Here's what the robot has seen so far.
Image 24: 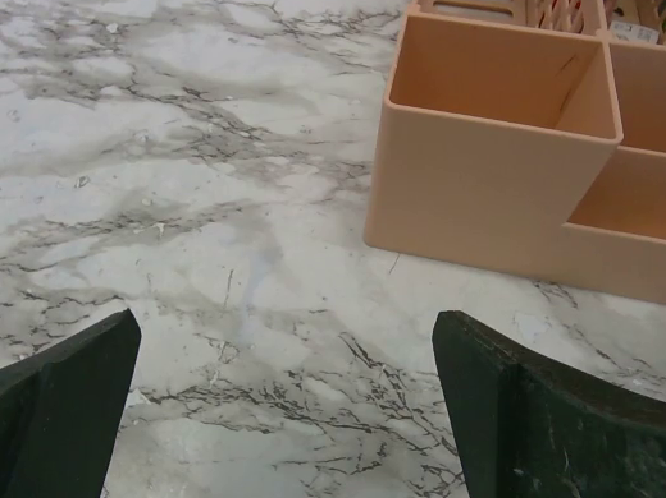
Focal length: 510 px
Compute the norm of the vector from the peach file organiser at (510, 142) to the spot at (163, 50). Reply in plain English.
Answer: Somewhere around 26.1cm.
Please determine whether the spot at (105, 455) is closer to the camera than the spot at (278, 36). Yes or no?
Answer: Yes.
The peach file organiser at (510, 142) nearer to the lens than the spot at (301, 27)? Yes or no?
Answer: Yes.
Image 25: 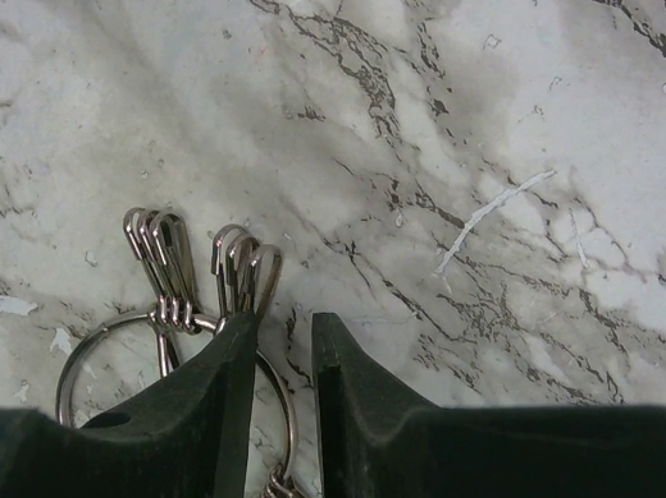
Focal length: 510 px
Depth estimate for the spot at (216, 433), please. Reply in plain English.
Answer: The spot at (216, 433) sits about 8.0cm away.
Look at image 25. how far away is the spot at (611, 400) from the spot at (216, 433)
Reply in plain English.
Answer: It's about 13.2cm.
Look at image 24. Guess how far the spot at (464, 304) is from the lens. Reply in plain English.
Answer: I'd say 23.9cm.
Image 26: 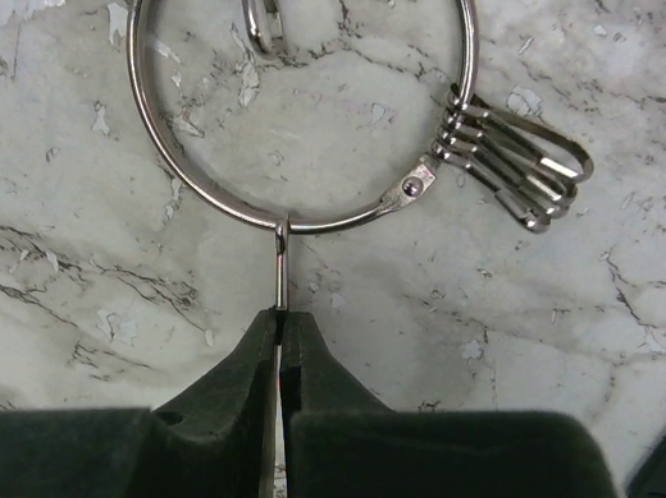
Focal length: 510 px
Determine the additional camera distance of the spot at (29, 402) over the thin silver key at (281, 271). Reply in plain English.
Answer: 3.6cm, approximately.
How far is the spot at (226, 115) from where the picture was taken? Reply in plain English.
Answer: 13.1cm.
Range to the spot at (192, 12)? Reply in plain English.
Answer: It's 12.0cm away.
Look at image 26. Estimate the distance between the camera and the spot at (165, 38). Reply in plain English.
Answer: Around 12.3cm.
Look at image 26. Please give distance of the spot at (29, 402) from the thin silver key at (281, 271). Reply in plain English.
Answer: ~11.8cm
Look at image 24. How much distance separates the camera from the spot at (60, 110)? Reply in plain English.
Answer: It's about 30.6cm away.
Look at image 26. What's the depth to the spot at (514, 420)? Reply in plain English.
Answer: Roughly 3.4cm from the viewpoint.
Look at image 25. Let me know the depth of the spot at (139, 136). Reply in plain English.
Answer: 14.9cm, roughly.
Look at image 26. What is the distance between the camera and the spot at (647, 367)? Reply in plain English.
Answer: The camera is 15.3cm from the spot at (647, 367).
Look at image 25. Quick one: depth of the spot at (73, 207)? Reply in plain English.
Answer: Somewhere near 15.4cm.
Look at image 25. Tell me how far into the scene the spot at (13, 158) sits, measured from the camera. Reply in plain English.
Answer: The camera is 15.2cm from the spot at (13, 158).
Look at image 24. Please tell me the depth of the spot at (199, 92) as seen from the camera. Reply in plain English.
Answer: About 32.0cm from the camera.
